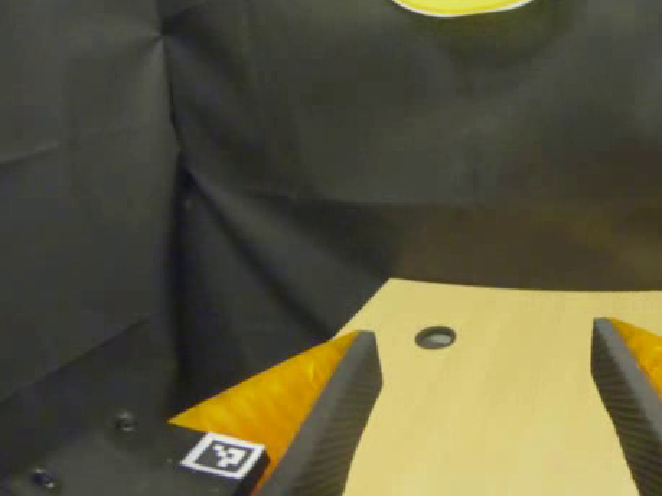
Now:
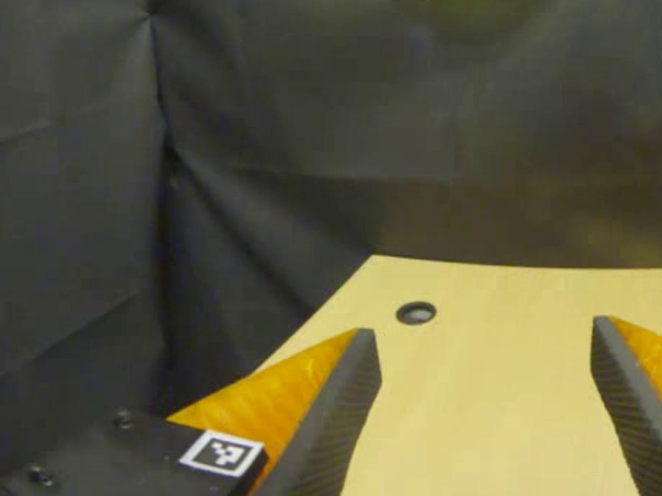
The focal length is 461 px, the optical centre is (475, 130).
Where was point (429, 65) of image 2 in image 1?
[447, 88]
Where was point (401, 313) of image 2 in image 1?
[420, 337]
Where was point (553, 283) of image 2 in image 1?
[572, 306]
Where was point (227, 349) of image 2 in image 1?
[241, 370]
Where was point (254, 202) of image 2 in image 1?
[270, 224]
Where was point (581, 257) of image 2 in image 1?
[603, 281]
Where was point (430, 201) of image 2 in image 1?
[449, 225]
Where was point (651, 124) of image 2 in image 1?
out of view
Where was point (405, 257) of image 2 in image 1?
[424, 281]
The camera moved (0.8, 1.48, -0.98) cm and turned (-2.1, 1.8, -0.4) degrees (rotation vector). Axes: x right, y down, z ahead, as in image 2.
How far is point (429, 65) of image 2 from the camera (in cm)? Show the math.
Match in image 1: (447, 88)
Lens distortion: too large to triangulate
Depth by eye ≈ 63.6 cm
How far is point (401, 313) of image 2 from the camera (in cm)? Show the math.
Match in image 1: (420, 337)
Lens distortion: too large to triangulate
Depth by eye ≈ 60.3 cm
